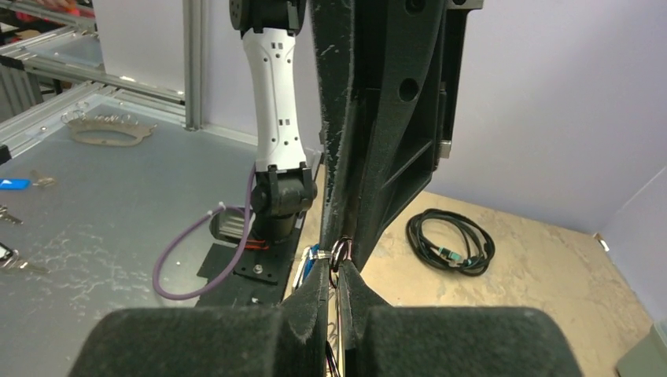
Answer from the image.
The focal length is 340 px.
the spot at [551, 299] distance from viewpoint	638 millimeters
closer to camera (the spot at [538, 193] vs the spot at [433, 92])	The spot at [433, 92]
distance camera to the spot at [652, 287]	704 millimeters
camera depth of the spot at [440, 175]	816 millimeters
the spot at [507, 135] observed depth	742 millimeters
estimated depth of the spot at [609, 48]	623 millimeters
